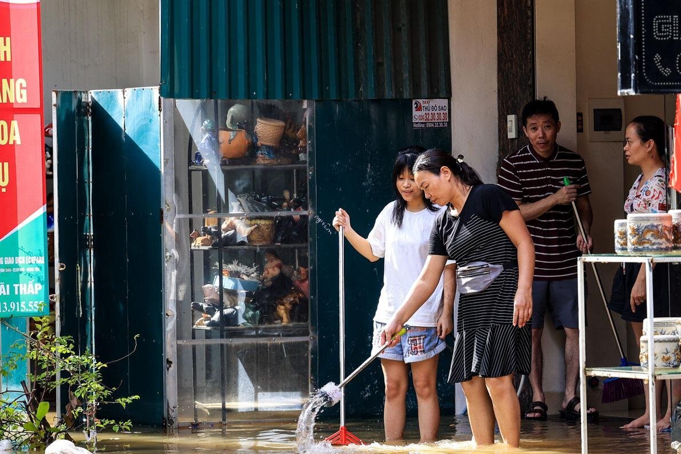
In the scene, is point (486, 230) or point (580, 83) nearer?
point (486, 230)

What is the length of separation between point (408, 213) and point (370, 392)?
2.75 meters

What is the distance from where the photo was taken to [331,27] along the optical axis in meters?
21.0

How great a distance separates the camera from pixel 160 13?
20023 mm

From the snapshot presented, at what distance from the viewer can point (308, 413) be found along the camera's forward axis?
60.2 feet

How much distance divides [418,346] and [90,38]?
975 cm

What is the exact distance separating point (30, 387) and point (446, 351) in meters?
3.77

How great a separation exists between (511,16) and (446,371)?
8.32ft

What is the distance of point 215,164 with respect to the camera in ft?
67.1

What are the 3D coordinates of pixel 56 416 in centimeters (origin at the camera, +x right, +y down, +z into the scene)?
(-190, 127, 2010)

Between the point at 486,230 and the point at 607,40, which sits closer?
the point at 486,230

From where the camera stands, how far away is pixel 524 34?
68.6ft

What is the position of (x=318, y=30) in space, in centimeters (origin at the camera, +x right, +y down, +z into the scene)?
(-16, -137, 2095)

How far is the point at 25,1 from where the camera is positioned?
714 inches

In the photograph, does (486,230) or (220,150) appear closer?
(486,230)

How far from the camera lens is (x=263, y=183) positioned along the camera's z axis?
2071 centimetres

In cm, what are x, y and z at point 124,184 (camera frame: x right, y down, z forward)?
(-148, -29, 2057)

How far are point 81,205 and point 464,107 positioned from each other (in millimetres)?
2816

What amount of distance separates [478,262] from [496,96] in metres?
4.21

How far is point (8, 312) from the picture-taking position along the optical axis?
18167mm

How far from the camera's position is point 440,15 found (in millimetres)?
21341
